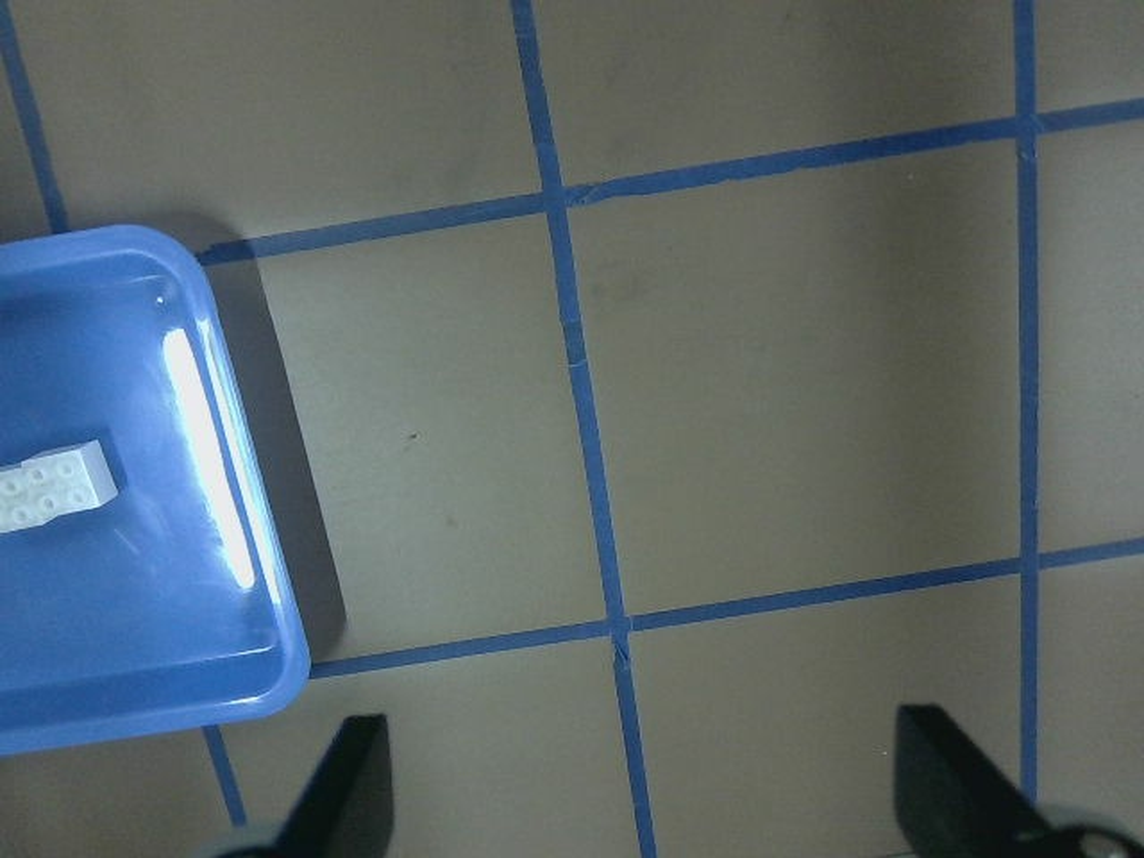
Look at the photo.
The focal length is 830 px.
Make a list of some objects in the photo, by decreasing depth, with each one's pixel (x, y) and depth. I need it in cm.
- blue plastic tray: [168, 605]; 46.9 cm
- white rectangular block: [49, 485]; 42.7 cm

